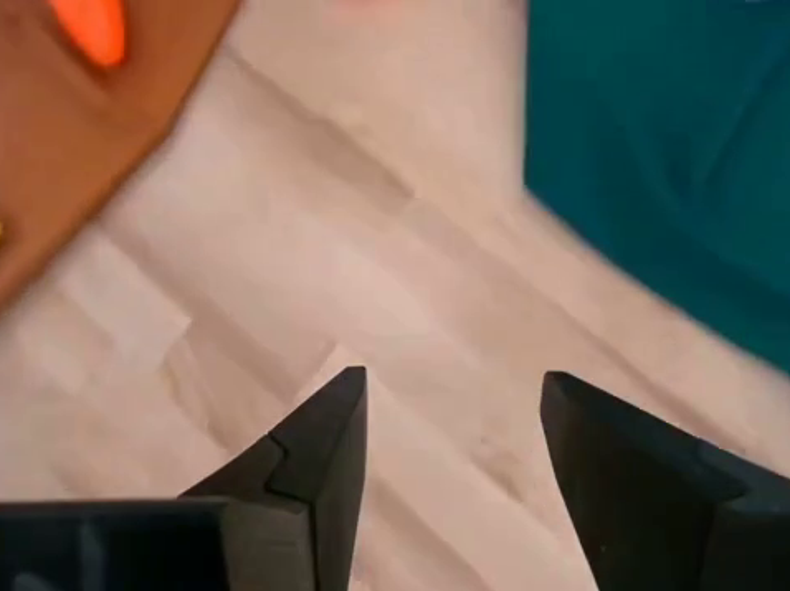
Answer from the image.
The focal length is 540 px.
How far does the carrot at 101,33 sit to either side of the jaws? Roughly is fine.
Answer: Left by 19 cm
Up or down, in the image from the gripper's camera, to point the fingers at the carrot at 101,33?
Answer: Up
Question for the scene: gripper goes 40 cm ahead in its facing direction — is the carrot at 101,33 still beyond it?
Answer: No
